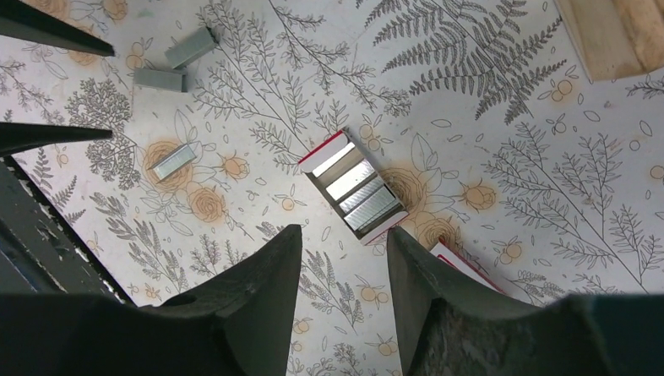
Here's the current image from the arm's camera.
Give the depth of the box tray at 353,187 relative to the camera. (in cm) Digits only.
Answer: 25.3
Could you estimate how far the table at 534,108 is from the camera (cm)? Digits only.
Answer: 22.2
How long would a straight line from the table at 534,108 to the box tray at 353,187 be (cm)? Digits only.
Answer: 12.5
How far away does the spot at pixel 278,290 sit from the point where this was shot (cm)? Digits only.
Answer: 9.8
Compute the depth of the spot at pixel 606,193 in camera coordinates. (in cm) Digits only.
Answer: 22.4
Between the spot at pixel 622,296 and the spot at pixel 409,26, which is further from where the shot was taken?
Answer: spot at pixel 409,26
